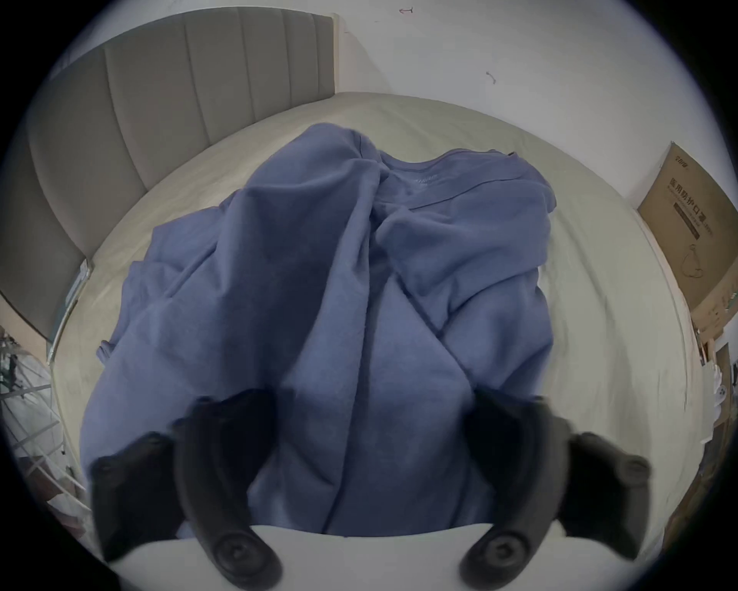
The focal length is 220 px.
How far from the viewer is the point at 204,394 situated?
77mm

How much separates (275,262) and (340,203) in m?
0.048

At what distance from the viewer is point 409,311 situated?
9.9 cm

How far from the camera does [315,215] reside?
0.108m

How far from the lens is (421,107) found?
431mm

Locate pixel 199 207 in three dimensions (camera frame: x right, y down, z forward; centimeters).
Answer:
(-17.1, -8.9, 16.5)

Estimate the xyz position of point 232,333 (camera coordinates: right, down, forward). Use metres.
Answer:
(-0.062, 0.017, 0.086)

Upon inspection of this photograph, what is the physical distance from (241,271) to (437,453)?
0.116 m

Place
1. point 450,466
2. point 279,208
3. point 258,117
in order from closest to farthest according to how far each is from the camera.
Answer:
point 450,466 → point 279,208 → point 258,117

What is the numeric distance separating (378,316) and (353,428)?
50mm

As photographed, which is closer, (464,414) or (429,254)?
(464,414)

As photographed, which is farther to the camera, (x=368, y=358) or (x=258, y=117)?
(x=258, y=117)

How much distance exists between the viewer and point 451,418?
0.249ft

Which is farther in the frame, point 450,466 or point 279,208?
point 279,208

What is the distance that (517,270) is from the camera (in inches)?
3.85

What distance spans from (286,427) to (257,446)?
0.016 metres

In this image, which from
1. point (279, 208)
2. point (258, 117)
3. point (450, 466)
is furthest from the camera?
point (258, 117)

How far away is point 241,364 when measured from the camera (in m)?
0.088

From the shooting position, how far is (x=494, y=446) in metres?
0.060

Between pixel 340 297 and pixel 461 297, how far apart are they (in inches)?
2.36

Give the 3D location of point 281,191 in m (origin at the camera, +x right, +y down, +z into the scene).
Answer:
(-0.043, -0.051, 0.093)

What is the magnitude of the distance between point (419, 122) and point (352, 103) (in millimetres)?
264

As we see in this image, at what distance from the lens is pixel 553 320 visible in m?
0.111
